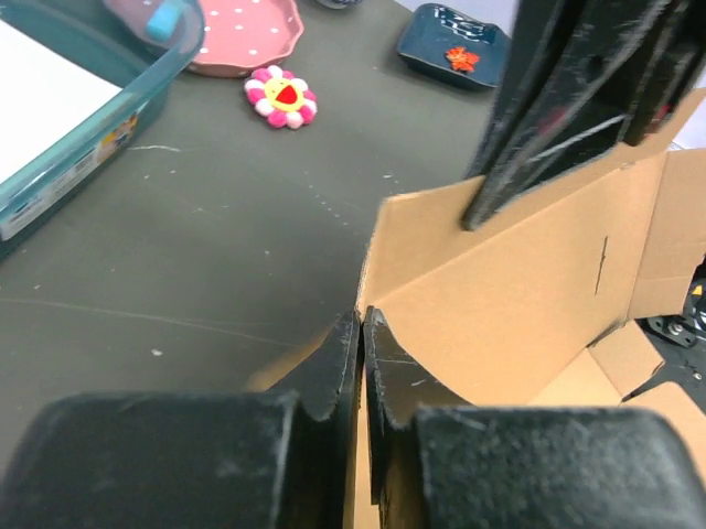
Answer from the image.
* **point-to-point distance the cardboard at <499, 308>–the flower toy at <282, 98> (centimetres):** 29.4
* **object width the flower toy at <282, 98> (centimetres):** 7.2
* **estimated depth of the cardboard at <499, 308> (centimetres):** 26.7
